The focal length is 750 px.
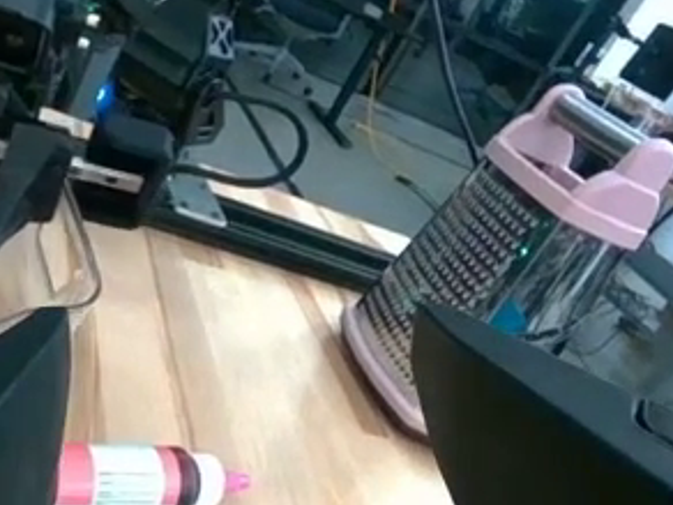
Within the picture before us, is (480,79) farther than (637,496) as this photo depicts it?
Yes

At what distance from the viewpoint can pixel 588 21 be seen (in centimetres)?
544.7

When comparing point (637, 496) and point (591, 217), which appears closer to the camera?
point (637, 496)

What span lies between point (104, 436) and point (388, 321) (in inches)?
10.43

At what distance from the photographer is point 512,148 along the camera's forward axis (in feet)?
1.864

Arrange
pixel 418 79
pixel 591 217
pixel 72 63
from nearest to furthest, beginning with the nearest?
pixel 72 63 → pixel 591 217 → pixel 418 79

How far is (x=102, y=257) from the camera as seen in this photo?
1.783ft

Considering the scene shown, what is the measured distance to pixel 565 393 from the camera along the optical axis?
8.2 cm

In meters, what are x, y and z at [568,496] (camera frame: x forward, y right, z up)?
(0.077, 0.021, -0.023)

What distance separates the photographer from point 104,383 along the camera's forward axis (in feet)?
1.411

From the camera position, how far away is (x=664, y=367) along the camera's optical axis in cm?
347.4

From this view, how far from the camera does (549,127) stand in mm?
578

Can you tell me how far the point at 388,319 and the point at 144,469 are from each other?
28.8 cm

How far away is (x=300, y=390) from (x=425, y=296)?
11.8 cm

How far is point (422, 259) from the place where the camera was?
596mm

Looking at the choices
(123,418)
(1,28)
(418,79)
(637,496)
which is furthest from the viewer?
(418,79)

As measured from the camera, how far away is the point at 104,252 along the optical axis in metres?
0.552

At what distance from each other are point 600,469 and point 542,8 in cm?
572.5

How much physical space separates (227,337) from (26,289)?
0.168 metres

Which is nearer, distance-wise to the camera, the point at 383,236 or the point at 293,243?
the point at 293,243

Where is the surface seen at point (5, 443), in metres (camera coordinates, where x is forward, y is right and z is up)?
(0.073, -0.034, -0.020)

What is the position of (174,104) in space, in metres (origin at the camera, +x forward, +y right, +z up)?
(0.554, -0.124, 0.112)

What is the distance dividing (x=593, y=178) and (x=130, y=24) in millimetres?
308
